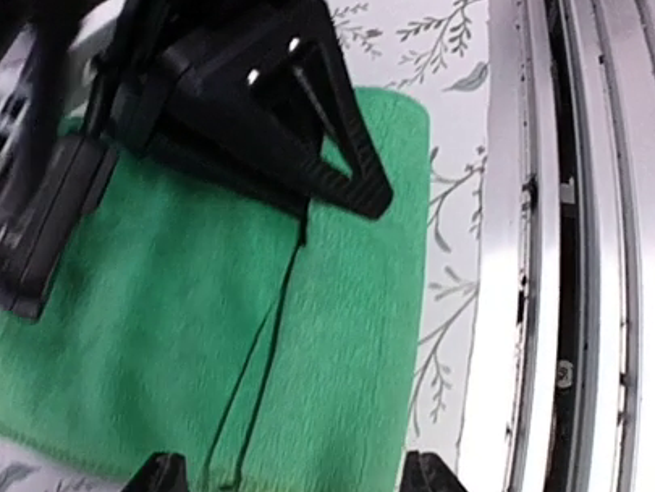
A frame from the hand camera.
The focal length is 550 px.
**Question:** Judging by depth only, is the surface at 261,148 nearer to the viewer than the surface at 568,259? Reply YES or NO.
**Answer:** YES

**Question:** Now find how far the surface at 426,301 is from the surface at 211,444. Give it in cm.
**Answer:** Best guess: 9.4 cm.

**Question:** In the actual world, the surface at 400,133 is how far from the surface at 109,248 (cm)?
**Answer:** That's roughly 12.2 cm.

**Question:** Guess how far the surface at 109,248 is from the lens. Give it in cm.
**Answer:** It's 20.8 cm away.

